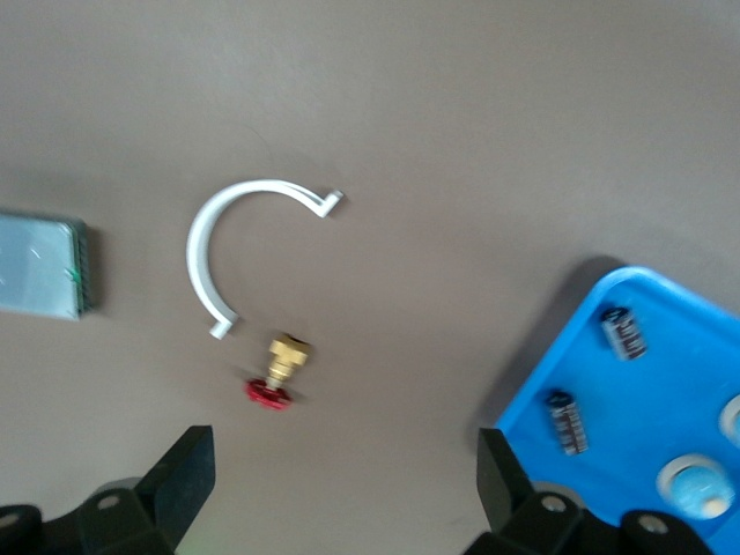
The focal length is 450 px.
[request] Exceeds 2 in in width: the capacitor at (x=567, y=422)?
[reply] No
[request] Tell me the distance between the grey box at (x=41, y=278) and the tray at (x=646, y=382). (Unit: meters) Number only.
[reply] 0.636
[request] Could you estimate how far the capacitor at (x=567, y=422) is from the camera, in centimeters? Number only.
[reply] 46.0
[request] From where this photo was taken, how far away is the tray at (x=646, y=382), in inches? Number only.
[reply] 18.6
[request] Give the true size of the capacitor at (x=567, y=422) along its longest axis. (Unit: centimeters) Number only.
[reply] 7.1
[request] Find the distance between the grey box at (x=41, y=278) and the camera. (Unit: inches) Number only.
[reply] 17.6
